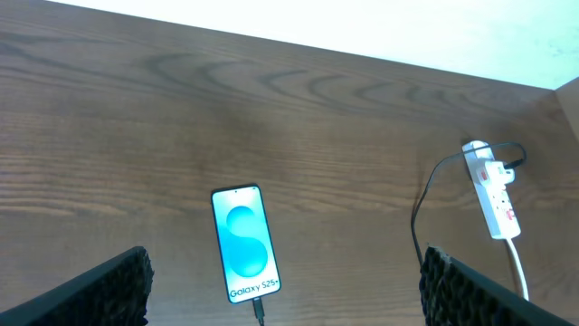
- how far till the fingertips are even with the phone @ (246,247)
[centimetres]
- 25.6 centimetres
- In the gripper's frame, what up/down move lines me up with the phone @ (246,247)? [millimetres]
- 223 millimetres down
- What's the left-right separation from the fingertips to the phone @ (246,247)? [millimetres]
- 65 millimetres left
